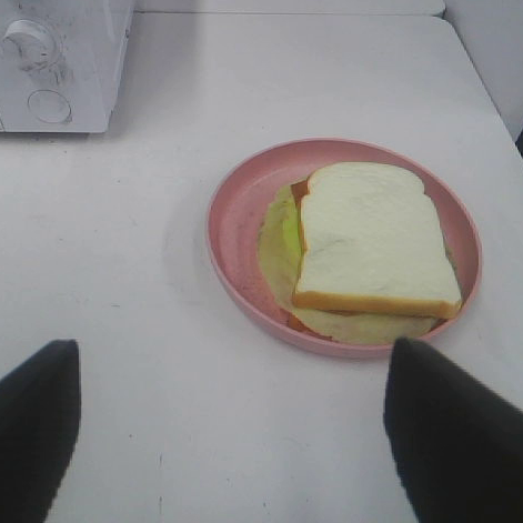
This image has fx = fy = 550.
When the pink plate at pixel <243, 195> and the round button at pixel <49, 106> are compared, the object farther from the robot's fingertips is the round button.
Horizontal direction the white microwave at pixel <9, 61> must be moved in the image to align with the gripper: right.
